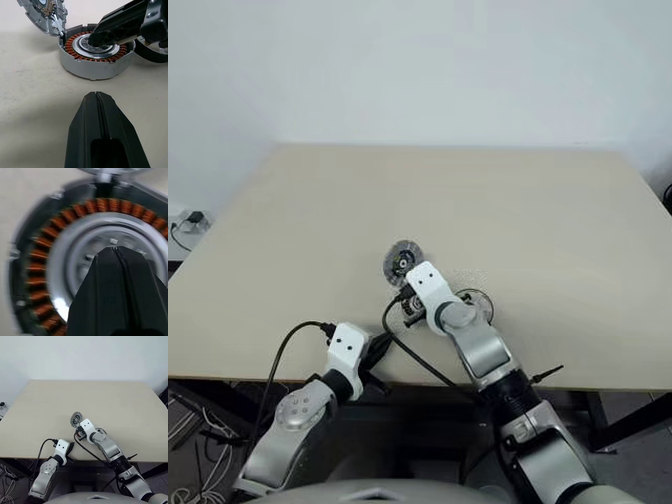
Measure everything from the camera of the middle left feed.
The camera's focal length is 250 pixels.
* **deeper of point x=100, y=196 and point x=125, y=278:** point x=100, y=196
* **lens-to-point x=108, y=169 distance:** 0.115 m
* **measured distance point x=125, y=278 to point x=108, y=169:** 0.065 m
* **point x=21, y=327 camera depth:** 0.097 m
